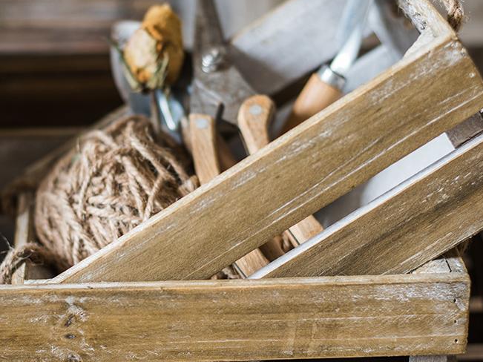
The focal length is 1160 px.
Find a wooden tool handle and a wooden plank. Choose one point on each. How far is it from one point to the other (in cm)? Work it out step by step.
Wooden tool handle: pixel (211, 170), depth ~ 81.4 cm
Wooden plank: pixel (298, 172), depth ~ 70.9 cm
Difference in the image plane ~ 5.9 cm
Depth difference = 81.4 - 70.9 = 10.5 cm
Straight-line distance = sqrt(difference in the image plane**2 + depth difference**2) = sqrt(5.9**2 + 10.5**2) = 12.0 cm
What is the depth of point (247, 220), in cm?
71.6
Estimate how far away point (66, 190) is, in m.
0.82
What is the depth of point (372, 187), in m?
0.82
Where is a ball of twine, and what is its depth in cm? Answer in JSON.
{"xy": [107, 188], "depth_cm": 78.2}
